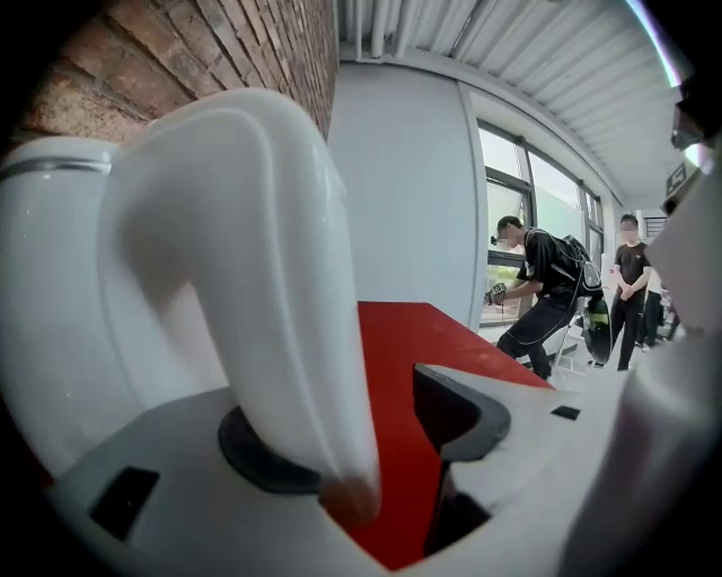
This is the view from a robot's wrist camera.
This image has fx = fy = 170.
For this image, determine the depth of the spot at (367,141).
(A) 2262 millimeters
(B) 3540 millimeters
(C) 1446 millimeters
(D) 924 millimeters
-> D
Camera distance of the spot at (316,371)?
(A) 34 millimeters
(B) 59 millimeters
-> B
Distance of the spot at (439,351) from the lens?
(A) 1653 millimeters
(B) 662 millimeters
(C) 1046 millimeters
(D) 419 millimeters
-> D
